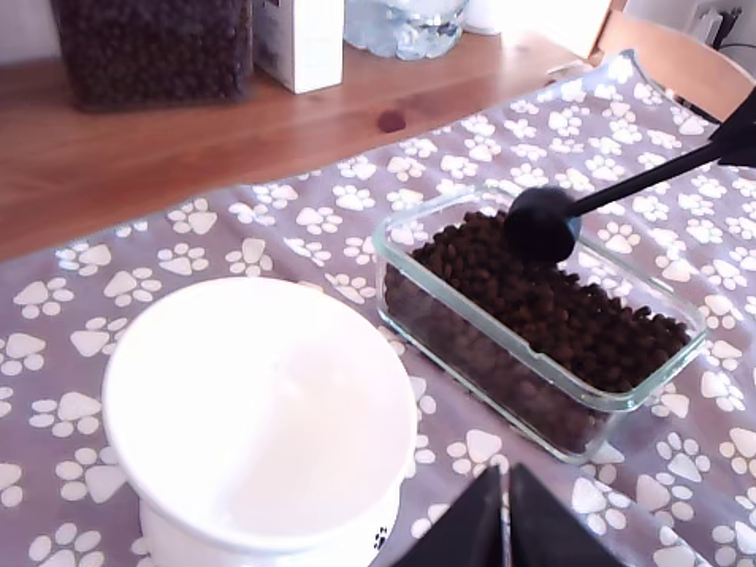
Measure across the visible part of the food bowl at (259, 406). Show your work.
Actual size ≈ 12.5 cm
Opposite edges: (133, 487), (409, 387)
Size in pixels = sqrt((409 - 133)^2 + (487 - 387)^2) = 294 px
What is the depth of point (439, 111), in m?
0.681
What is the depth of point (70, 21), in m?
0.525
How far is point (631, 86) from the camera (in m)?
0.779
